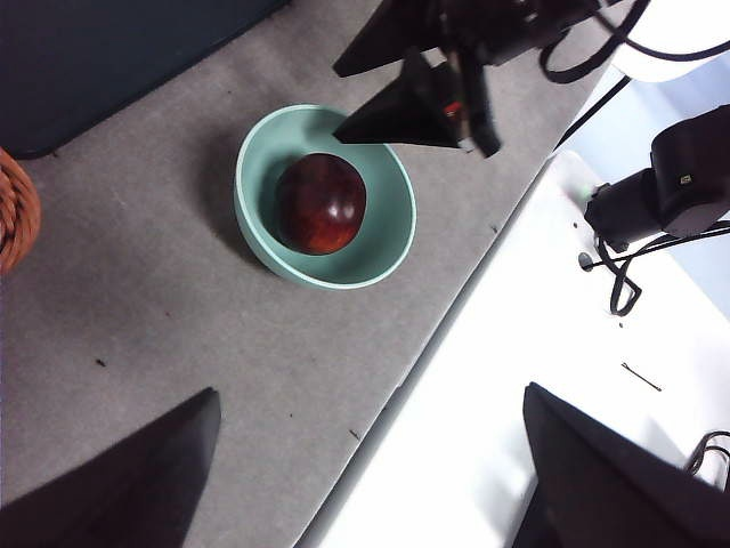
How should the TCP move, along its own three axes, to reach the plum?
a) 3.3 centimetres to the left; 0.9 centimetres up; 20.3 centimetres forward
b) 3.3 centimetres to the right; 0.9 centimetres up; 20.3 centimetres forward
a
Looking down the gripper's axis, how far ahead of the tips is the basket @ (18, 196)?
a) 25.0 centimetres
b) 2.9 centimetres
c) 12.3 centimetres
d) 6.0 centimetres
c
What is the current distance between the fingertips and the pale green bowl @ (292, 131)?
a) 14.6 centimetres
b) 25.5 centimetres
b
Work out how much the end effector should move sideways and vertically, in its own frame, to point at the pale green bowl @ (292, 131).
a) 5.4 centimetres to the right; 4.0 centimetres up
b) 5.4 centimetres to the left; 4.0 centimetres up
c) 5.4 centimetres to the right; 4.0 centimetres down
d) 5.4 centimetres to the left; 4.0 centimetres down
b
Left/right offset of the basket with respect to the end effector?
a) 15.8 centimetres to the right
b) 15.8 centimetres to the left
b
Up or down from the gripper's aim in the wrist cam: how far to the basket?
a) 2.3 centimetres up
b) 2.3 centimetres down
a
